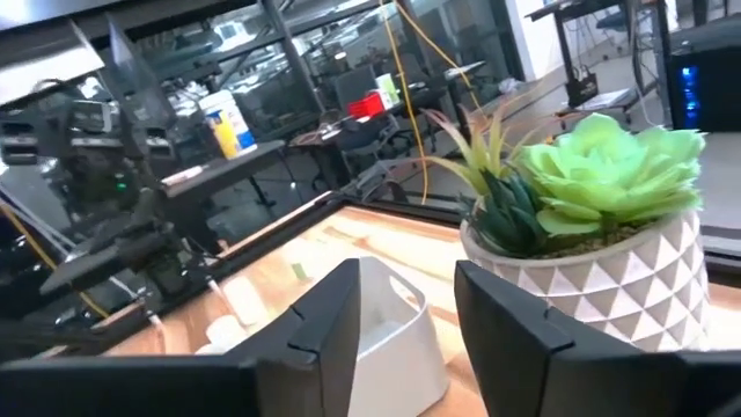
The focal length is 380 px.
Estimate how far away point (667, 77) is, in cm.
228.8
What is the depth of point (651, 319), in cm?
19.0
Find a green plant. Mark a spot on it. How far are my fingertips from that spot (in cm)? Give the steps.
Where the fingertips would meet: at (414, 274), depth ≈ 10.9 cm
Green plant: at (610, 177), depth ≈ 18.4 cm
Forward = object depth - fingertip depth = 18.4 - 10.9 = 7.5 cm
Right of the fingertips ≈ 10.4 cm
Down from the fingertips ≈ -3.4 cm
Distance = √(forward² + right² + down²) = √(7.5² + 10.4² + (-3.4)²) = 13.3 cm
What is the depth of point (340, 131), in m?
2.959
